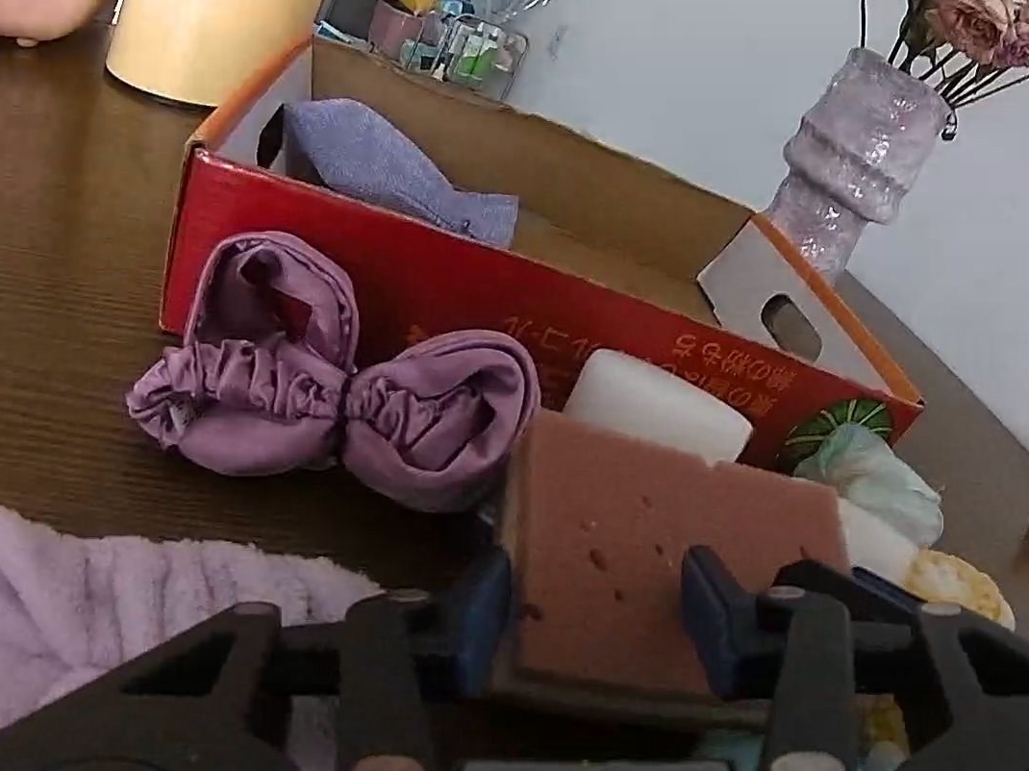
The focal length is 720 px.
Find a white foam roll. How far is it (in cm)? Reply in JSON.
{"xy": [629, 397], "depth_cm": 22.1}
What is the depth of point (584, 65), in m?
1.675
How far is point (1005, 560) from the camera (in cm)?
40.8
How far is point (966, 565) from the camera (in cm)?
23.9
